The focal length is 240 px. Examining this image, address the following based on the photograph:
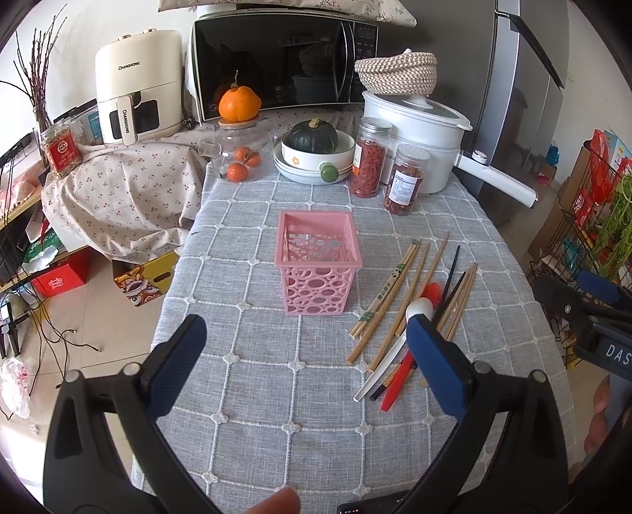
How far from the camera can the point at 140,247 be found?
53.5 cm

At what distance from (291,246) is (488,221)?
431 millimetres

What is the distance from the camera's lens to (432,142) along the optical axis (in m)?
0.365

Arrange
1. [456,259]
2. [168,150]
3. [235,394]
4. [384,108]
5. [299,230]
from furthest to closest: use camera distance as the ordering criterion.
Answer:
[168,150], [384,108], [456,259], [299,230], [235,394]

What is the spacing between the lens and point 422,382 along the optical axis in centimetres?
21.6

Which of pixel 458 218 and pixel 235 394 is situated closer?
pixel 235 394

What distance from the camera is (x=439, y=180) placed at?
1.420 ft

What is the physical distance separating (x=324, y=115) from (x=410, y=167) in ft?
1.179

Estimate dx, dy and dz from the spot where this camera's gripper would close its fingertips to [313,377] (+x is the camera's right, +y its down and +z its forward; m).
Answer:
(0.009, 0.099, 0.097)

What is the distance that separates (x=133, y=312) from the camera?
59.2 centimetres

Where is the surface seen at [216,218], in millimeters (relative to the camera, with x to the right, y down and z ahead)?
(-152, -52, 395)

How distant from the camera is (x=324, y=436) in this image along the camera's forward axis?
0.182 meters

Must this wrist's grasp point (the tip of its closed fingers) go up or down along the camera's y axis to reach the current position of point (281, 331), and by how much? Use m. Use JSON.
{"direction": "down", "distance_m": 0.059}

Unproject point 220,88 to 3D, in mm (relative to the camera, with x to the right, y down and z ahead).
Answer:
(-181, -341, 413)

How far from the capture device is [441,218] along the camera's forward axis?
41.3cm

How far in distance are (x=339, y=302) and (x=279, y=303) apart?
0.250 ft

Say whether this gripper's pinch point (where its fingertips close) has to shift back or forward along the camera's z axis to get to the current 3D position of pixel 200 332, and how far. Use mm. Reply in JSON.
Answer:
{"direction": "back", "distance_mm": 33}

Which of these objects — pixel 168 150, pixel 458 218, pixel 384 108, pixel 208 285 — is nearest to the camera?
pixel 208 285

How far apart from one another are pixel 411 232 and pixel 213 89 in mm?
487

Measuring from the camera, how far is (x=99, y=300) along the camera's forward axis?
1.968ft

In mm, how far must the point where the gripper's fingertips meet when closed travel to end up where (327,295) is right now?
124

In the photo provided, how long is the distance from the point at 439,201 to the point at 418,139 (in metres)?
0.150

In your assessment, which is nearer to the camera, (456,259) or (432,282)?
(432,282)

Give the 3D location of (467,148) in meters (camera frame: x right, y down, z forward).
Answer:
(0.445, -0.275, 0.516)

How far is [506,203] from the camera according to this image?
2.378ft

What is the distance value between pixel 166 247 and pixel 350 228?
0.546 metres

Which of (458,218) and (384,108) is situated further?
(458,218)
